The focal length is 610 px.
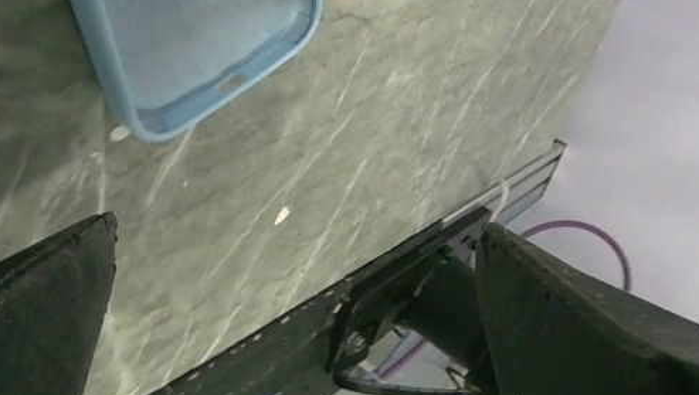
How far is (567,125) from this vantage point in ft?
2.14

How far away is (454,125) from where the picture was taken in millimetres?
377

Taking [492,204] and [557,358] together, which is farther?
[492,204]

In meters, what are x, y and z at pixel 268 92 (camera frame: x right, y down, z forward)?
(-0.029, -0.037, 0.214)

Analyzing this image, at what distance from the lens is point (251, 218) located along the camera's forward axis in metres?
0.25

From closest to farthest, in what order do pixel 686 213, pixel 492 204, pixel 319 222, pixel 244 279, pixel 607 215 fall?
pixel 244 279
pixel 319 222
pixel 492 204
pixel 686 213
pixel 607 215

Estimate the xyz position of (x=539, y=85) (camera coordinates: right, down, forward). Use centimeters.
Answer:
(14.7, -8.7, 47.8)

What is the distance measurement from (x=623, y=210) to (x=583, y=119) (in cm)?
10.2

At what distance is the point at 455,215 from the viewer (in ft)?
1.56

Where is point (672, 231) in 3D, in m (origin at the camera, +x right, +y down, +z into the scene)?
(0.318, 0.033, 0.620)

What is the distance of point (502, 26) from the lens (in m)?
0.35

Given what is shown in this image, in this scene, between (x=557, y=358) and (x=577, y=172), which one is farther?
(x=577, y=172)

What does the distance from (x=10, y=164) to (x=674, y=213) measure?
2.021 feet

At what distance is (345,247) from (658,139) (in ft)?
1.34

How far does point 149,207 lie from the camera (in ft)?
0.65

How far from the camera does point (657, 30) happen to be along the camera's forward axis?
574 mm

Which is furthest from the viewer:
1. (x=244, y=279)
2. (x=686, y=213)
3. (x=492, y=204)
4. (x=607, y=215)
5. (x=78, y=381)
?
(x=607, y=215)

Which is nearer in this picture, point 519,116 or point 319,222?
point 319,222

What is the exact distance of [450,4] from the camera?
0.950 feet

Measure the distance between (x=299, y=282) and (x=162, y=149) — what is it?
148mm

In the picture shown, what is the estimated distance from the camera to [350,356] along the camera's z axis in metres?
0.42

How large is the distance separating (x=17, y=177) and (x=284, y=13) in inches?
3.76

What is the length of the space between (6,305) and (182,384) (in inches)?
7.54
